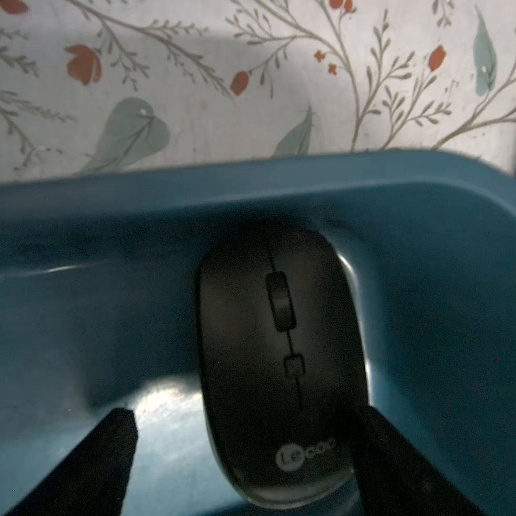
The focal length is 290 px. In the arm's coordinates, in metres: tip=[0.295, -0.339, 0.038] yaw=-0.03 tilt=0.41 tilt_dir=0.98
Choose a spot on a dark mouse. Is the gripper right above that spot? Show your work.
Dark mouse: at (283, 359)
Going straight down, the gripper lands at: (237, 421)
Offset right in the picture ~ 0.012 m
Offset up in the picture ~ 0.022 m
Picture right, in the arm's axes = (cos(yaw), sin(yaw)) = (cos(-0.03), sin(-0.03)) = (1.000, -0.030)
Picture up, in the arm's axes = (-sin(yaw), cos(yaw)) = (0.030, 1.000)
Move = offset right * picture right + offset up * picture up = 0.012 * (1.000, -0.030) + 0.022 * (0.030, 1.000) = (0.013, 0.022) m
Goal = tip + move = (0.295, -0.339) + (0.013, 0.022) = (0.308, -0.317) m
Distance to move = sqrt(0.013**2 + 0.022**2) = 0.026 m
Lined up (within 0.02 m)? 0.026 >= 0.02, so no
